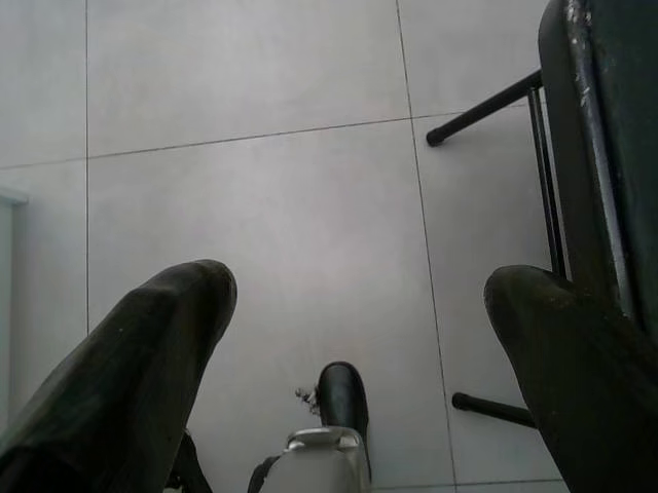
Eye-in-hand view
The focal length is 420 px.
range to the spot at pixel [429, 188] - 0.645 meters.
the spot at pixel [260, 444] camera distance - 0.621 meters.
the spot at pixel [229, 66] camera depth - 0.684 meters.
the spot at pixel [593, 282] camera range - 0.248 meters.
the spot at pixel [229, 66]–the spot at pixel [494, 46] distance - 0.424 meters.
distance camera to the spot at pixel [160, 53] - 0.695 meters.
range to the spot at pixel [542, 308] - 0.080 meters.
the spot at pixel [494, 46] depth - 0.651 meters.
